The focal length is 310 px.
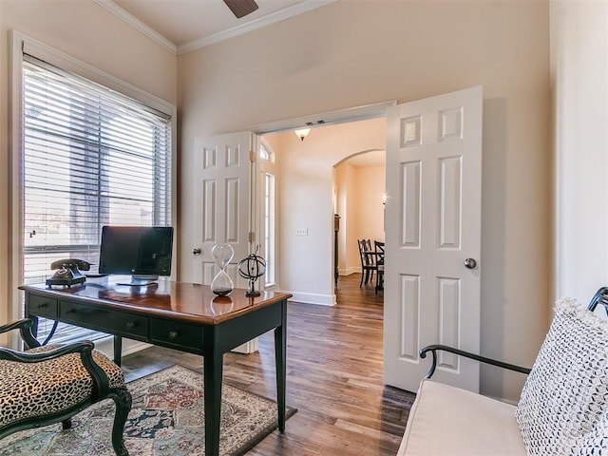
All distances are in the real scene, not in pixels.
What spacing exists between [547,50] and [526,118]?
0.42 meters

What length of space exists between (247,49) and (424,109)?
189 cm

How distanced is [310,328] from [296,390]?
1.48 metres

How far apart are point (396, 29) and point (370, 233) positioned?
674 centimetres

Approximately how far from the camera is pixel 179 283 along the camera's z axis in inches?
87.5

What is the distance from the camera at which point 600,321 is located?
959 mm

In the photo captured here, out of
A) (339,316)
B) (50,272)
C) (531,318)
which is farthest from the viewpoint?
(339,316)

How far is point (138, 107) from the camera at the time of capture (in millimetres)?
3023

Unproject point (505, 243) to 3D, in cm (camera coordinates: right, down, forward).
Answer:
(136, 11, 208)

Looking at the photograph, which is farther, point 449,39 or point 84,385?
point 449,39

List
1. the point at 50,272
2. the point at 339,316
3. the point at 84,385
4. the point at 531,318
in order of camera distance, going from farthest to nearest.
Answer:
the point at 339,316
the point at 50,272
the point at 531,318
the point at 84,385

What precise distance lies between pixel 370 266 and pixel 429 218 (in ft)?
15.0

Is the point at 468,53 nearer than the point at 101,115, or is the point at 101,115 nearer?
the point at 468,53

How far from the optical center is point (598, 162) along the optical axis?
134 centimetres

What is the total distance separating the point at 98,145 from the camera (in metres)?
2.69

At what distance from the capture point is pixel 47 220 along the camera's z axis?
234 centimetres

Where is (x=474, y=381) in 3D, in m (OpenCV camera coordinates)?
(1.12, 1.01, 2.03)

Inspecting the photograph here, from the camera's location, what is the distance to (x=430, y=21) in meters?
2.29

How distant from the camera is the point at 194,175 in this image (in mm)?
3262

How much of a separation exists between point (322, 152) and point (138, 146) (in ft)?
9.36

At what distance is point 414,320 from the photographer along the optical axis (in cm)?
224

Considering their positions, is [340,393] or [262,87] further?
[262,87]

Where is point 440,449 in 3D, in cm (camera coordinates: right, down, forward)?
(44, 71, 99)
